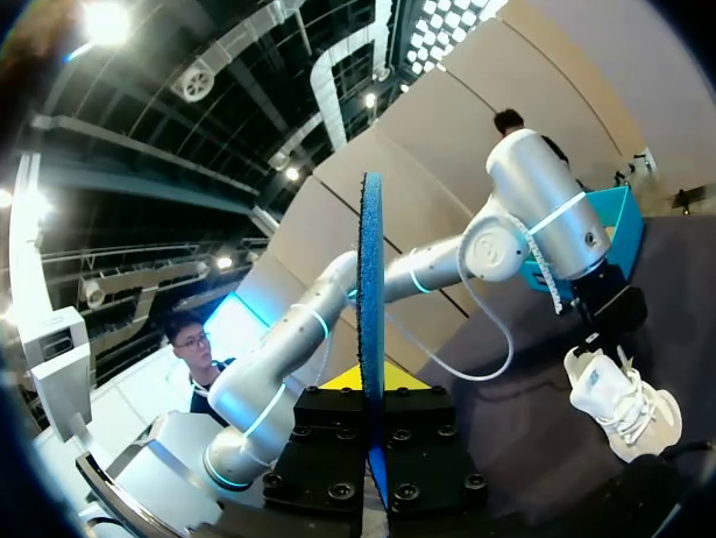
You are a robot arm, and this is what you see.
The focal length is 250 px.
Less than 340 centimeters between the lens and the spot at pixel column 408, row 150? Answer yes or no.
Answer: Yes
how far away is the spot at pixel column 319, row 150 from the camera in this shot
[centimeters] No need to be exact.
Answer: The camera is 569 centimeters from the spot at pixel column 319, row 150.
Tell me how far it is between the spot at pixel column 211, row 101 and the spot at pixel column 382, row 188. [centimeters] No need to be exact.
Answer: The distance is about 385 centimeters.
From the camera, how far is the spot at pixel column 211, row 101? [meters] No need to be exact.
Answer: Close to 2.96 meters.
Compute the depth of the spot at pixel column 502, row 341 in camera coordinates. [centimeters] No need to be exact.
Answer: 64 centimeters from the camera.
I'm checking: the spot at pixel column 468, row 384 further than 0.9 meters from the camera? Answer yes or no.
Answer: No
